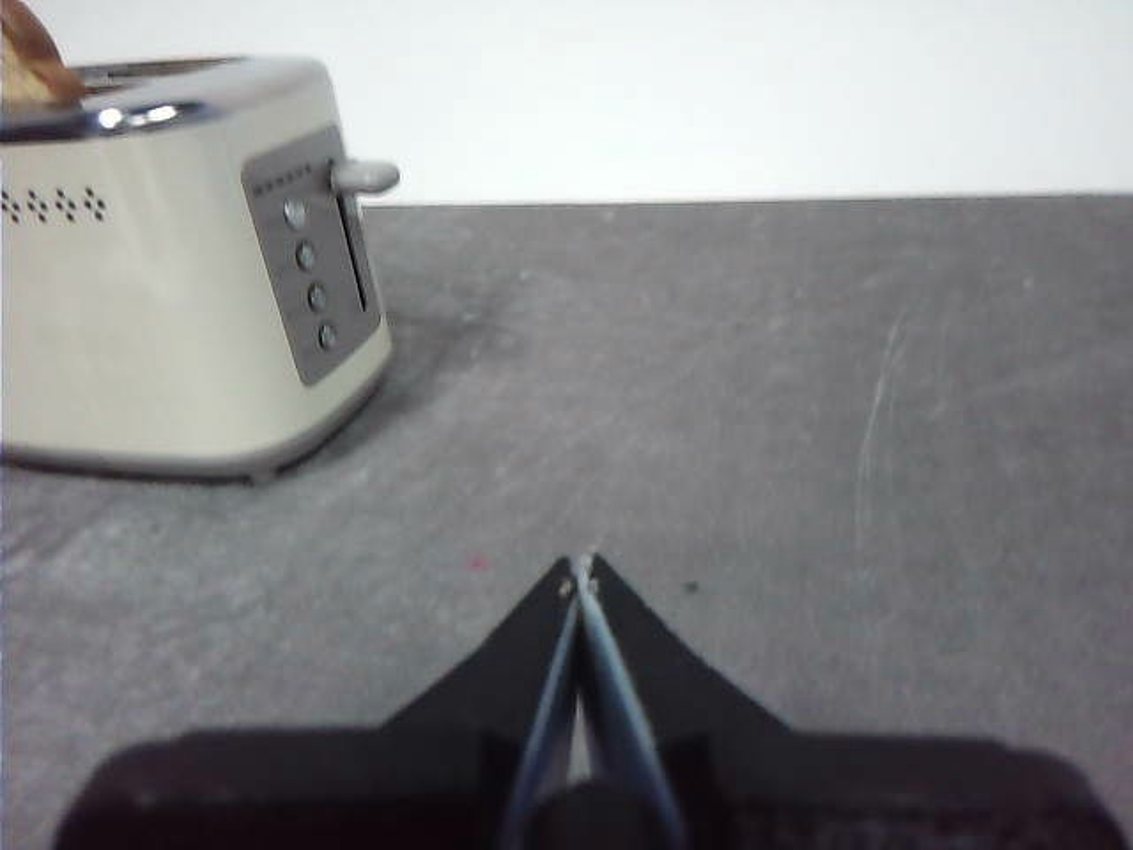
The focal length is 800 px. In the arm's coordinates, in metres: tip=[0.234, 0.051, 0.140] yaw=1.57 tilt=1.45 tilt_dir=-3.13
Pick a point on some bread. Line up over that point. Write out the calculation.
Bread: at (38, 78)
Spot straight below the gripper: below the picture
Offset right in the picture ~ -0.225 m
Offset up in the picture ~ 0.263 m
Picture right, in the arm's axes = (cos(yaw), sin(yaw)) = (cos(1.57), sin(1.57)) = (0.001, 1.000)
Picture up, in the arm's axes = (-sin(yaw), cos(yaw)) = (-1.000, 0.001)
Move = offset right * picture right + offset up * picture up = -0.225 * (0.001, 1.000) + 0.263 * (-1.000, 0.001) = (-0.263, -0.225) m
Goal = tip + move = (0.234, 0.051) + (-0.263, -0.225) = (-0.029, -0.174) m
Length of the move = sqrt((-0.263)**2 + (-0.225)**2) = 0.346 m
Lined up before the move (within 0.02 m)? 0.346 >= 0.02, so no
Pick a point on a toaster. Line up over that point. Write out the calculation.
Toaster: at (199, 328)
Spot straight below the gripper: below the picture
Offset right in the picture ~ -0.167 m
Offset up in the picture ~ 0.227 m
Picture right, in the arm's axes = (cos(yaw), sin(yaw)) = (cos(1.57), sin(1.57)) = (0.001, 1.000)
Picture up, in the arm's axes = (-sin(yaw), cos(yaw)) = (-1.000, 0.001)
Move = offset right * picture right + offset up * picture up = -0.167 * (0.001, 1.000) + 0.227 * (-1.000, 0.001) = (-0.227, -0.167) m
Goal = tip + move = (0.234, 0.051) + (-0.227, -0.167) = (0.007, -0.116) m
Length of the move = sqrt((-0.227)**2 + (-0.167)**2) = 0.282 m
Lined up before the move (within 0.02 m)? 0.282 >= 0.02, so no
